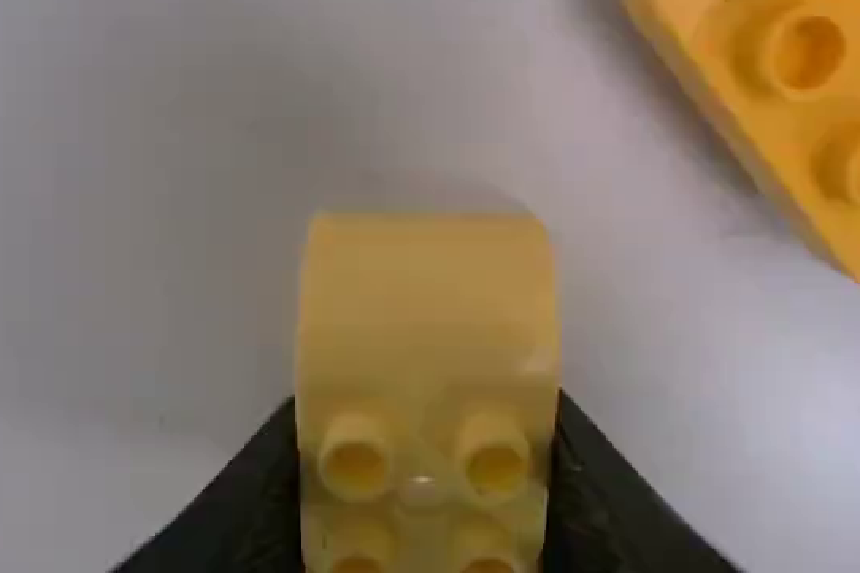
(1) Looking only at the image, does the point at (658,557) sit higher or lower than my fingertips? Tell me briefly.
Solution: In the image, the point at (658,557) appears lower than the fingertips.
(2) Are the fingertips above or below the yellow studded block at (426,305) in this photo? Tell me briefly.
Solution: In the photo, the fingertips are below the yellow studded block at (426,305).
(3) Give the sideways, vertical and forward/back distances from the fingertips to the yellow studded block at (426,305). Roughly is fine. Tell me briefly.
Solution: 0 mm to the left, 30 mm up and 11 mm back to get there.
